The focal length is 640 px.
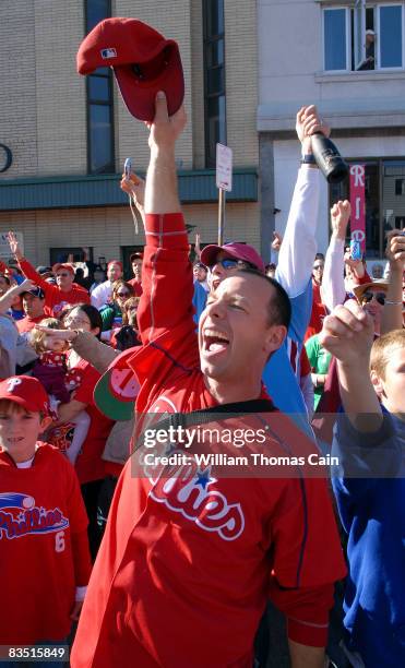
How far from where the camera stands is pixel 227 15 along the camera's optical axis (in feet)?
47.7

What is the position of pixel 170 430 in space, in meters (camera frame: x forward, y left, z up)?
(1.79, 0.09, -0.27)

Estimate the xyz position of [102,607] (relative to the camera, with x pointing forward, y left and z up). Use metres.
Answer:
(1.70, 0.27, -0.73)

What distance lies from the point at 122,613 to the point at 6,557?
1148mm

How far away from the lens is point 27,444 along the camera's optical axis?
9.02 ft

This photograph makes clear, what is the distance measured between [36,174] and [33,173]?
104 mm

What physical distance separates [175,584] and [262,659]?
1650mm

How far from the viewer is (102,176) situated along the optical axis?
1494cm

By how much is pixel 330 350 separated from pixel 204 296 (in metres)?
1.64

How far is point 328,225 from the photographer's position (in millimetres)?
14352

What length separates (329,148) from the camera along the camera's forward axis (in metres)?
2.18

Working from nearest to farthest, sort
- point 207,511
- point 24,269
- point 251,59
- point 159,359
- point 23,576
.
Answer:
point 207,511 → point 159,359 → point 23,576 → point 24,269 → point 251,59

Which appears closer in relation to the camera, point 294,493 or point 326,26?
point 294,493

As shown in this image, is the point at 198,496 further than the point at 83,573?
No

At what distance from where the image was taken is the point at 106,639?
1666 millimetres

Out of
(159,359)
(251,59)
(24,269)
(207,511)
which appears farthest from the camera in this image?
(251,59)

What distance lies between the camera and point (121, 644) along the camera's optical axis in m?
1.65

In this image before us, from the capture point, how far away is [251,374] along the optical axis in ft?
6.05

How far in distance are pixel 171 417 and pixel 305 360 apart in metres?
2.39

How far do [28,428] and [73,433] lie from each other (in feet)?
3.78

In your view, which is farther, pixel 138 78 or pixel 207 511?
pixel 138 78

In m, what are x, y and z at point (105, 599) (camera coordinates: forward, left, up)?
(1.69, 0.26, -0.70)

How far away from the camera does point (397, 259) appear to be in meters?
3.25
